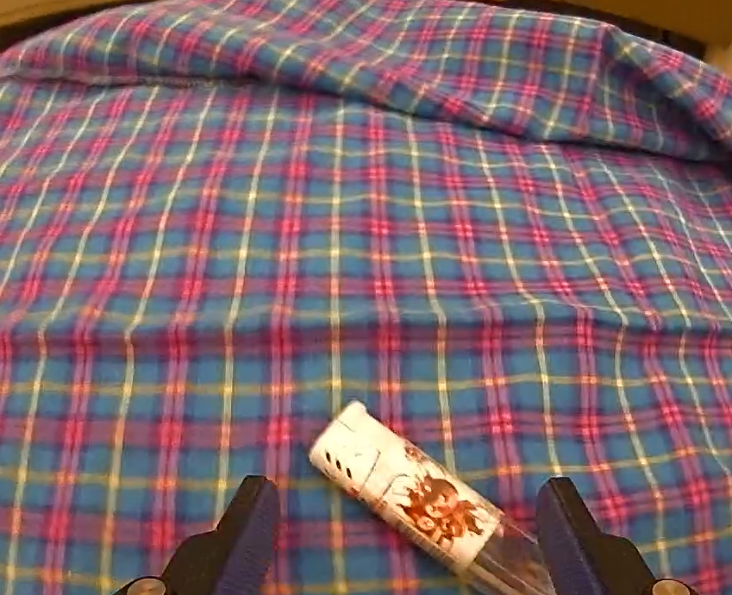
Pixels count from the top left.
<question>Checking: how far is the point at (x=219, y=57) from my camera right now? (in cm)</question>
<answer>About 21.8 centimeters.</answer>
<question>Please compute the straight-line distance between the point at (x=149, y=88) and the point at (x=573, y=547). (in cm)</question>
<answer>The distance is about 24.9 centimeters.</answer>
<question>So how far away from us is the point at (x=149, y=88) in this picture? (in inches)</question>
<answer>I'd estimate 9.0 inches.</answer>
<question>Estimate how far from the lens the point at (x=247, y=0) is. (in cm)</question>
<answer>The point at (x=247, y=0) sits about 24.9 centimeters away.</answer>
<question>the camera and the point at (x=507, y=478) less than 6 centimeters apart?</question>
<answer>nope</answer>
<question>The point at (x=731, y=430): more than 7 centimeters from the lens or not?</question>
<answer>yep</answer>
